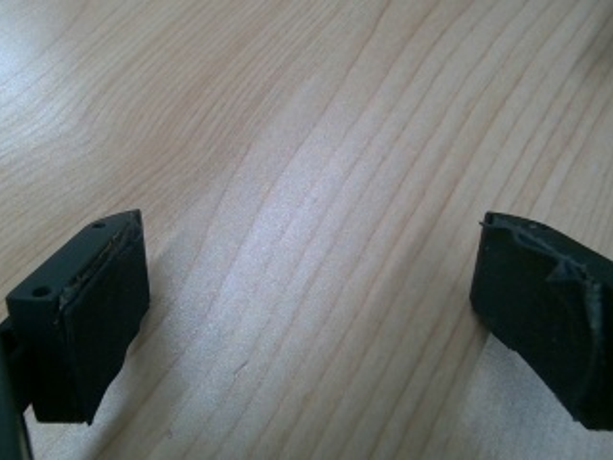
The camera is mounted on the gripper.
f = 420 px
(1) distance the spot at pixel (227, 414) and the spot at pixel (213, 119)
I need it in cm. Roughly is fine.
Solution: 8
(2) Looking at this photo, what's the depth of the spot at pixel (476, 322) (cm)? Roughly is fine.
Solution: 10
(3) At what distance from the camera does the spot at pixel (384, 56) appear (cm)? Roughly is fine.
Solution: 14
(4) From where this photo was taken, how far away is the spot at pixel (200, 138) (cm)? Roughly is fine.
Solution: 12
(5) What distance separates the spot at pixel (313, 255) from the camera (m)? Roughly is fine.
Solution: 0.11
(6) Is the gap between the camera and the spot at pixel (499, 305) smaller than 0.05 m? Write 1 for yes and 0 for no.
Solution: 0
